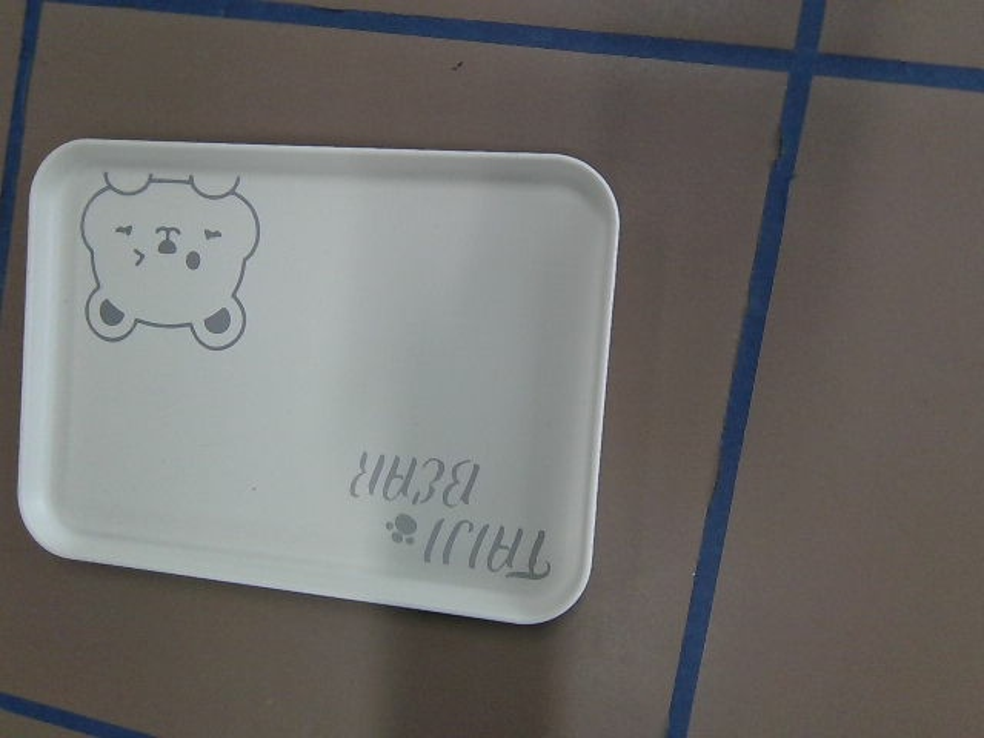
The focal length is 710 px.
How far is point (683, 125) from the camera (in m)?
0.33
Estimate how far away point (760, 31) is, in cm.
32.4
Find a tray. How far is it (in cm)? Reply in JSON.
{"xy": [315, 365], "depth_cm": 36.4}
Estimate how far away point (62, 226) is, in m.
0.38
